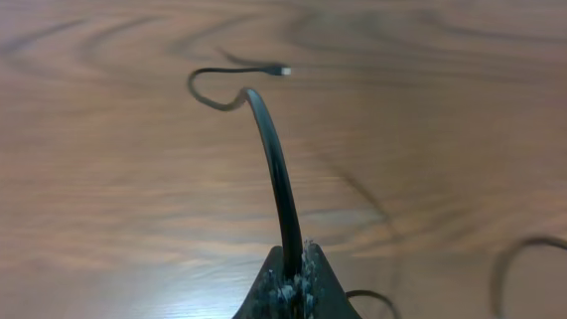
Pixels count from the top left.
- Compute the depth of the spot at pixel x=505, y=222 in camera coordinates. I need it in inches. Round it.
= 14
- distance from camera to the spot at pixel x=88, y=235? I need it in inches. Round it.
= 14
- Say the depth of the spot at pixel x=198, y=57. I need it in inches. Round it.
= 15
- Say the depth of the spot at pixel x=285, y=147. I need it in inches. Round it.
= 15
